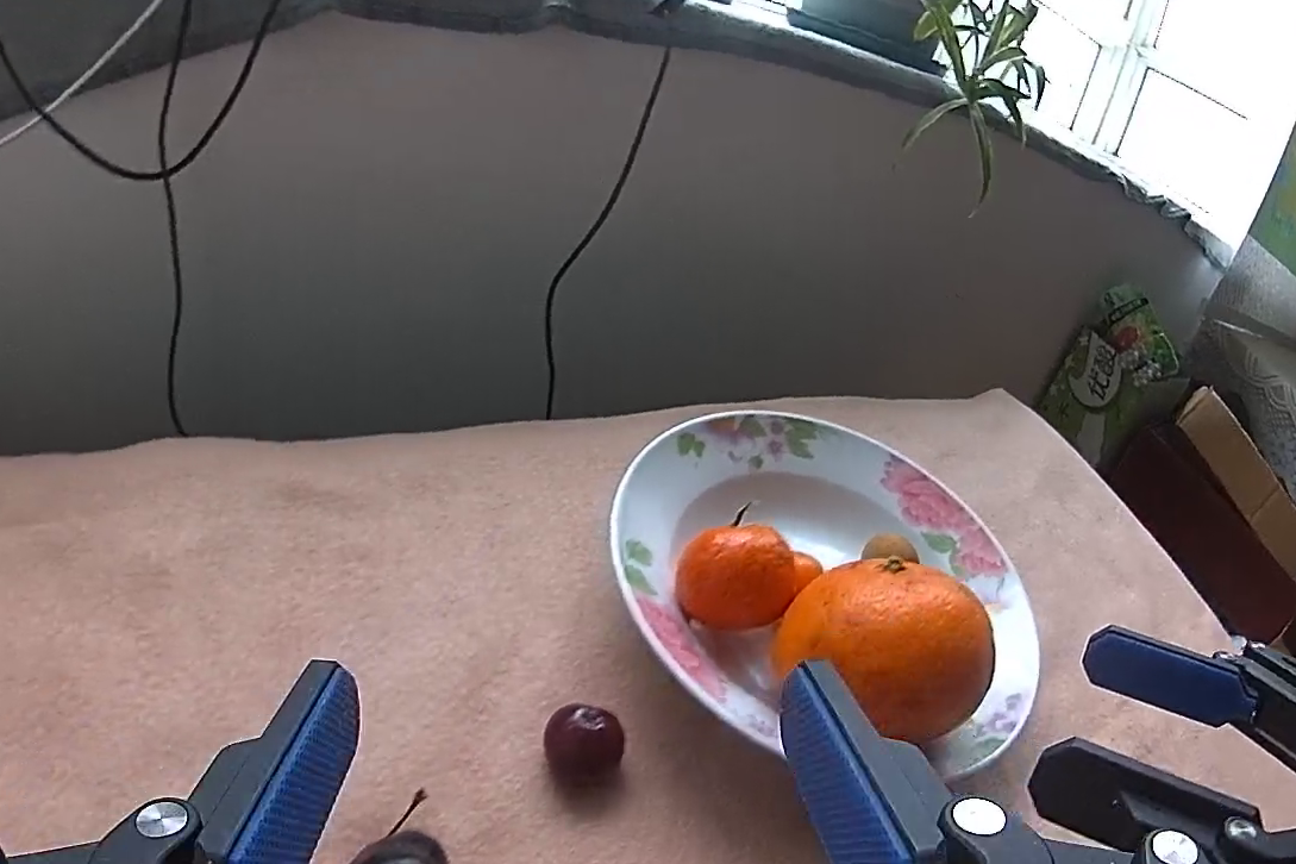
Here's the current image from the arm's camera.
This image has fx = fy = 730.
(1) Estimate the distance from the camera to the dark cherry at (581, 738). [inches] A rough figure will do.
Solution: 8 inches.
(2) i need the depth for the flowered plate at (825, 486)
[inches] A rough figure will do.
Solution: 12 inches.
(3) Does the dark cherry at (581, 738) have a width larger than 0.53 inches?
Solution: Yep.
